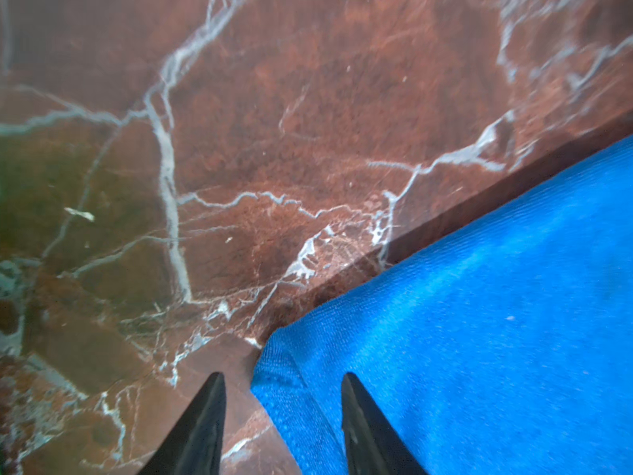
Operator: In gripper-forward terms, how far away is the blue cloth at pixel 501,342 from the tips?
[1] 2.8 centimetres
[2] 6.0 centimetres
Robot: 1
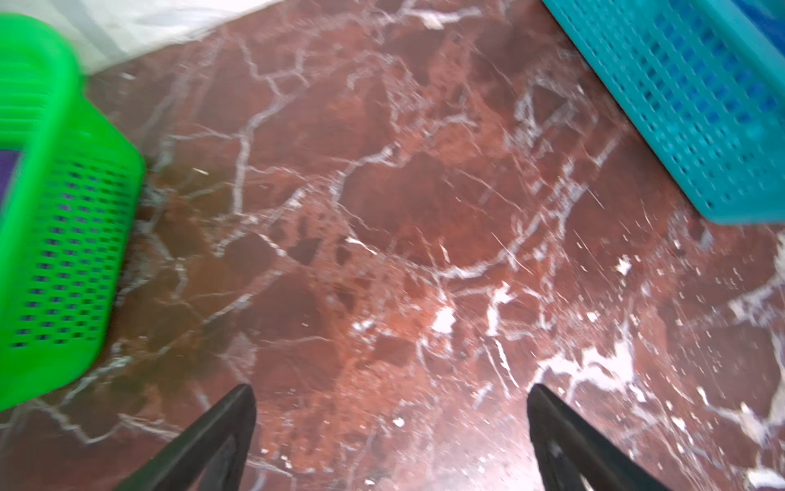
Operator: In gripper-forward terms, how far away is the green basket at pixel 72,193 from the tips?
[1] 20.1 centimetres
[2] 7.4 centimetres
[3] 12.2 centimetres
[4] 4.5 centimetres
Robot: 3
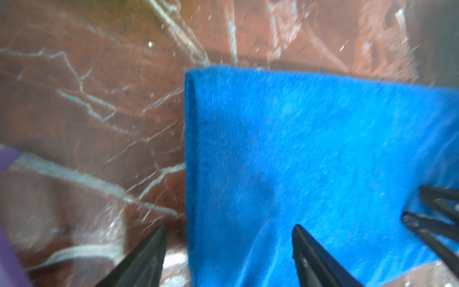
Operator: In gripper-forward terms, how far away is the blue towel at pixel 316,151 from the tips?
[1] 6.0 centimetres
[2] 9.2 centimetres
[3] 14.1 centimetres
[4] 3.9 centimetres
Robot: 4
